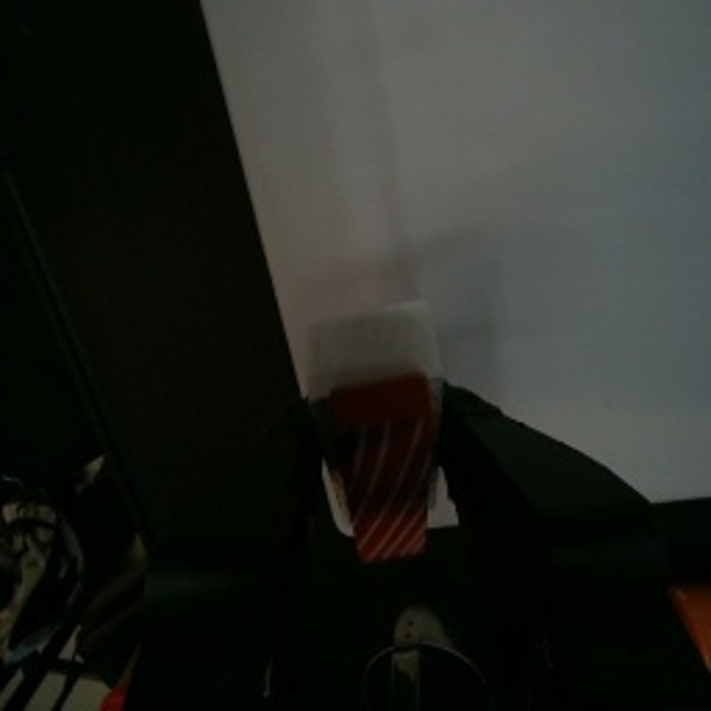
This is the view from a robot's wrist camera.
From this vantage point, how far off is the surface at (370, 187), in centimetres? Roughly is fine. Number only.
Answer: 16
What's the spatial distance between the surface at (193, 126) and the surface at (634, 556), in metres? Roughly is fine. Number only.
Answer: 0.16
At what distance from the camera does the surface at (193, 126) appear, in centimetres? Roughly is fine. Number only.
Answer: 16
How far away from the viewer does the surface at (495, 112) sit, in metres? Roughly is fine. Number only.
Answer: 0.14
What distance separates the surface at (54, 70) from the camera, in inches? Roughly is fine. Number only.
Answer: 6
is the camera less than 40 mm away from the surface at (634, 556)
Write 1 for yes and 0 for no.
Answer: 0
